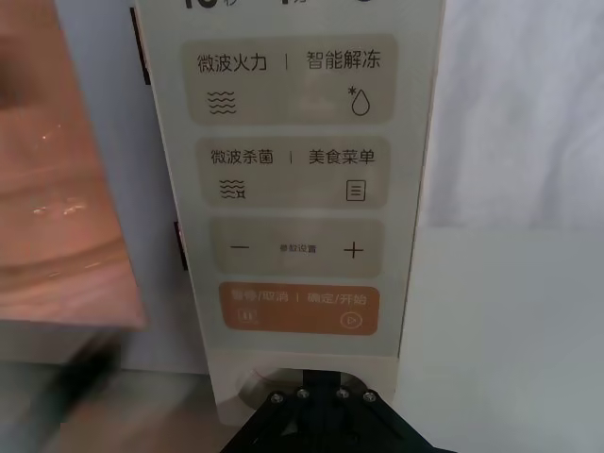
Input: Please verify whether the lens is less than 0.08 metres from the orange key near column 297, row 308. Write 1 for yes and 0 for no.
Output: 0
Input: what depth is the point at column 500, row 195 at
Report lengths in m. Reply in plain English.
Output: Approximately 0.427 metres.
Input: From where the camera stands, is the point at column 102, row 265 or the cream button near column 254, row 390 closer? Reply in plain English.
Output: It's the cream button near column 254, row 390.
Input: What's the camera's distance to the point at column 309, row 69, in m? Reply in plain English.
Output: It's about 0.098 metres away.
Input: What distance is there between the orange key near column 297, row 308 and the point at column 102, row 265, in m? Reply in plain English.
Output: Around 0.162 metres, point to point.
